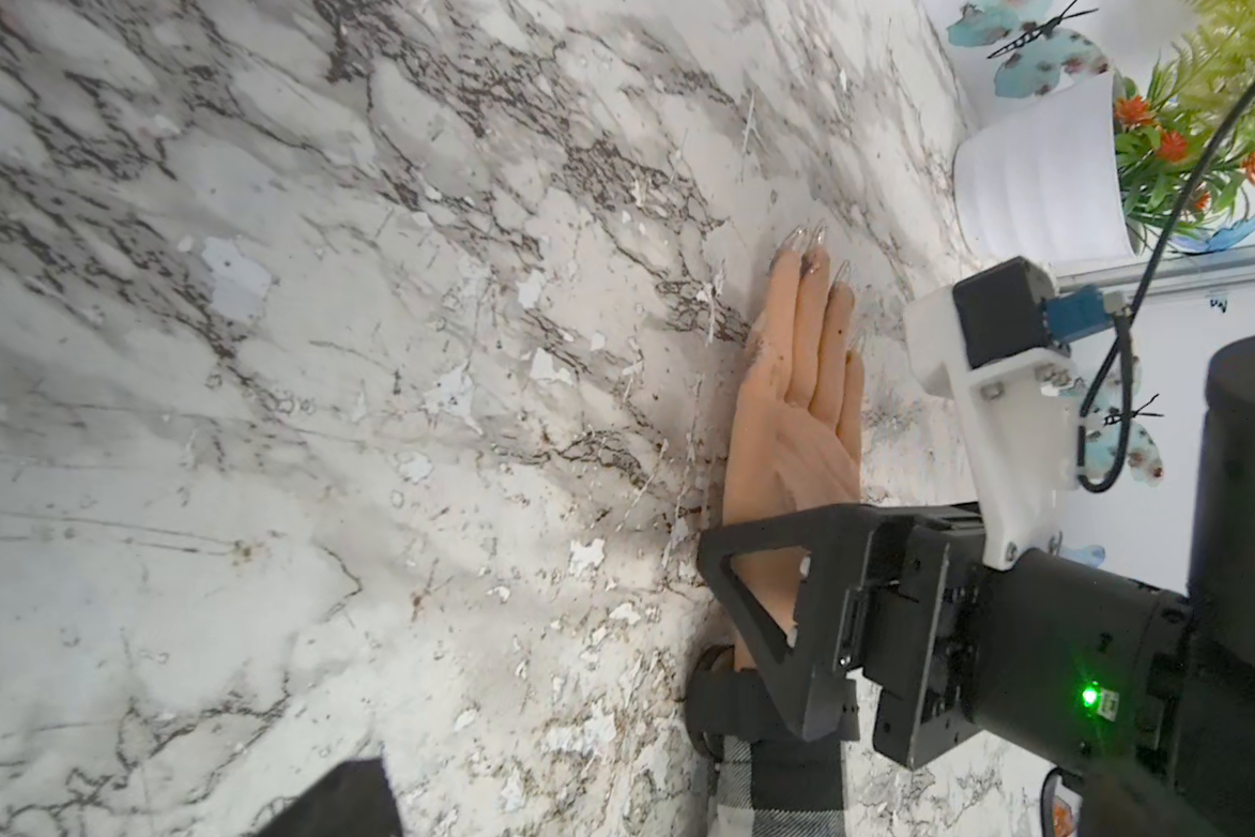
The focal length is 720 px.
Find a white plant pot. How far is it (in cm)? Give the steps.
Pixel: (1032, 176)
Edge pixels: (954, 187), (1115, 169)
Apparent size = sqrt((1115 - 954)^2 + (187 - 169)^2) = 162 px
Actual size: about 11.5 cm
Depth = focal length * actual size / apparent size = 720 * 11.5 / 162 = 51.1 cm
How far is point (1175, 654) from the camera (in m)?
0.16
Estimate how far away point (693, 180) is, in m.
0.31
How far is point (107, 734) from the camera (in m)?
0.14
